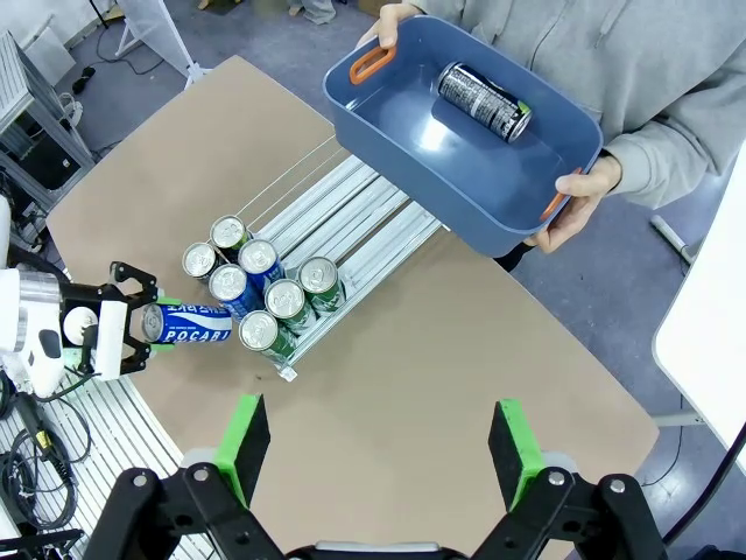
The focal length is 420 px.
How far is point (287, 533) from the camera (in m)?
0.566
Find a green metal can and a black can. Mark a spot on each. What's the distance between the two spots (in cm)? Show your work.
Green metal can: pixel (286, 300), depth ≈ 52.8 cm
Black can: pixel (464, 88), depth ≈ 49.7 cm
Gap across the image ≈ 36.0 cm
Depth gap = 52.8 - 49.7 = 3.1 cm
Total distance = sqrt(gap across the image^2 + depth gap^2) = sqrt(36.0^2 + 3.1^2) = 36.1 cm
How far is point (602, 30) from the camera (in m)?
0.392
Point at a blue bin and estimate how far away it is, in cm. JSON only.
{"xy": [485, 186], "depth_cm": 50.9}
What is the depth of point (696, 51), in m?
0.332
